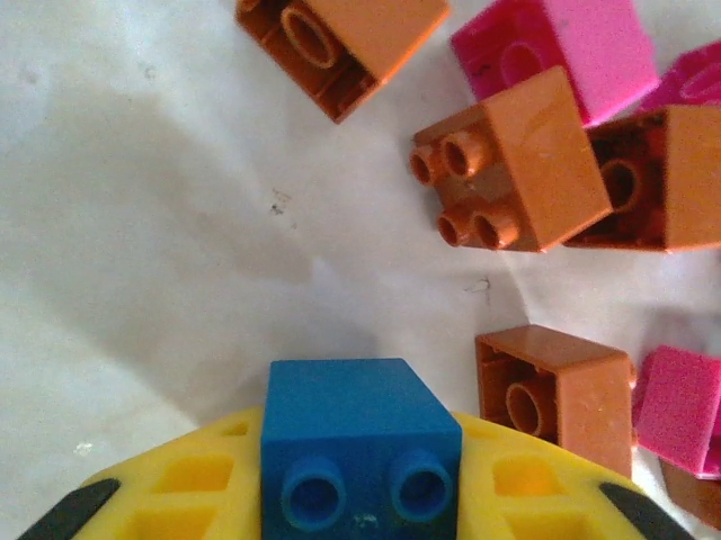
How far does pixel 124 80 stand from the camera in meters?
0.090

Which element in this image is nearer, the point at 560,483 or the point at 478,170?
the point at 560,483

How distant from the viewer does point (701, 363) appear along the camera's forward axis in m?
0.121

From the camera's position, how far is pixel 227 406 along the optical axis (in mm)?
103

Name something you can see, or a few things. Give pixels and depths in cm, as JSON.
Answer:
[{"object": "blue lego", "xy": [358, 432], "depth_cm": 6.8}]

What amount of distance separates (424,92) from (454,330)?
2.41 inches

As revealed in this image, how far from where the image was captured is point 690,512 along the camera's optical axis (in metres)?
0.142

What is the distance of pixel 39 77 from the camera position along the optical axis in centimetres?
8.6

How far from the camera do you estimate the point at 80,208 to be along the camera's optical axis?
9.0 centimetres

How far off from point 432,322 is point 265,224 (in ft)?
0.162

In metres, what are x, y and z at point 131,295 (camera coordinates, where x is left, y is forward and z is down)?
(0.048, 0.095, 0.005)

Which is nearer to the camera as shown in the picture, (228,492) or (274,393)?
(228,492)

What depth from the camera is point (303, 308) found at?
4.16 inches

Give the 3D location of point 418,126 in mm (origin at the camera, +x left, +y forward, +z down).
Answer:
(-16, 110, -37)

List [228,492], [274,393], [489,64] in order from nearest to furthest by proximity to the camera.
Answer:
[228,492] < [274,393] < [489,64]

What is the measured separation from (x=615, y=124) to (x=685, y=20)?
0.195 feet

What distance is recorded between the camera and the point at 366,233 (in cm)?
10.8

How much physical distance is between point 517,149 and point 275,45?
0.184 feet
